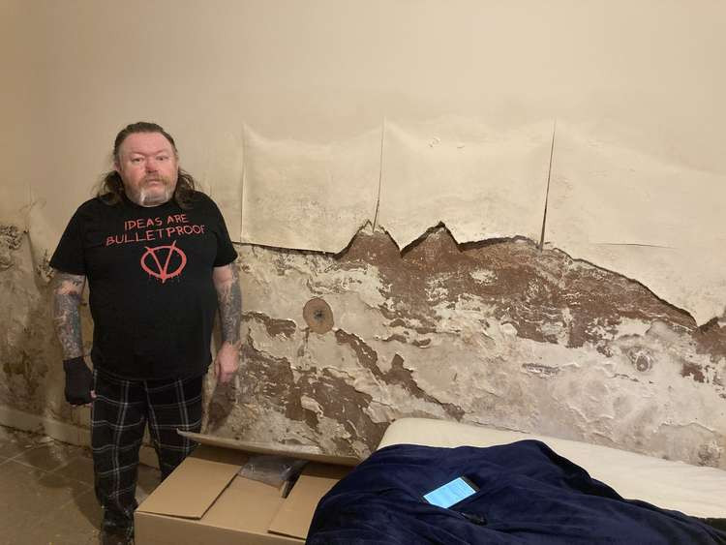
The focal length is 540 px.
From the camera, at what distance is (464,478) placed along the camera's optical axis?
1.27 m

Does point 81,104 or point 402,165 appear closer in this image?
point 402,165

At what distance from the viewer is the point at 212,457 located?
1.69 metres

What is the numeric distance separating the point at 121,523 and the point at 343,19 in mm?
1795

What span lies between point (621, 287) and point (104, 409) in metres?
1.66

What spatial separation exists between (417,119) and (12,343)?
2.01 metres

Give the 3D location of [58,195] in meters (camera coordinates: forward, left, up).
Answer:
(2.15, 1.20, 0.31)

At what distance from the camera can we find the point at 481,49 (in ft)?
5.13

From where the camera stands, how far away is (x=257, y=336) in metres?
1.98

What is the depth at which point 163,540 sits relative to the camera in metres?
1.43

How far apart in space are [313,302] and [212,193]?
0.53 metres

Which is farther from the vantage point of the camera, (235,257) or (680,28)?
(235,257)

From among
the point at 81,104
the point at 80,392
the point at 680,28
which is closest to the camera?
the point at 680,28

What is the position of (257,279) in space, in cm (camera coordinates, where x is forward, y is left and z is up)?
(194, 38, -2)

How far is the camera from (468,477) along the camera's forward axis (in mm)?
1273

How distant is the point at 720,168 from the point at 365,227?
1.00m

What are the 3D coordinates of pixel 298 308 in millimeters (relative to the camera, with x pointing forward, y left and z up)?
(1909, 226, -126)

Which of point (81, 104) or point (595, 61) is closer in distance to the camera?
point (595, 61)

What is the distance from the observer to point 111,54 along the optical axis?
1.97m

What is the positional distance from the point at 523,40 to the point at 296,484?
1.42 m

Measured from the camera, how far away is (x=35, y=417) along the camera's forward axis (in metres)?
2.43

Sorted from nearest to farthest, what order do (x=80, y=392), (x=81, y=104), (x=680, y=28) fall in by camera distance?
(x=680, y=28), (x=80, y=392), (x=81, y=104)

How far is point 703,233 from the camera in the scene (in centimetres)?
146
